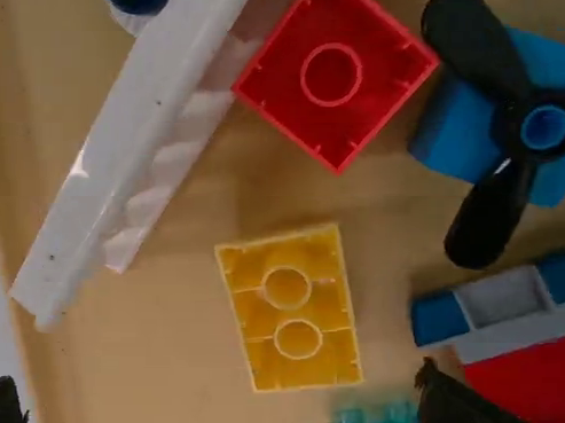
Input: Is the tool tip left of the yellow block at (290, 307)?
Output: yep
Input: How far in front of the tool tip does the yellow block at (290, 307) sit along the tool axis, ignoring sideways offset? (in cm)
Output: ~3.0 cm
